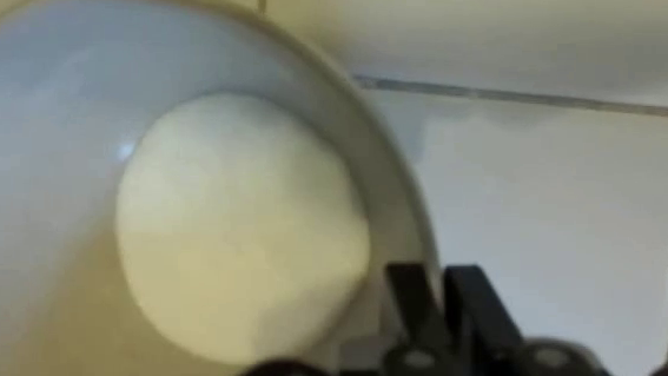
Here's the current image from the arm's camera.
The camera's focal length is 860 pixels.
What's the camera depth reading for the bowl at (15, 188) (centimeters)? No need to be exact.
Roughly 22 cm
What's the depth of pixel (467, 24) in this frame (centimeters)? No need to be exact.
Roughly 21 cm
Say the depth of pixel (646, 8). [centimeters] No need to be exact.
Roughly 20 cm
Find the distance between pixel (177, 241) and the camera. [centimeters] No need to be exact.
Roughly 24 cm
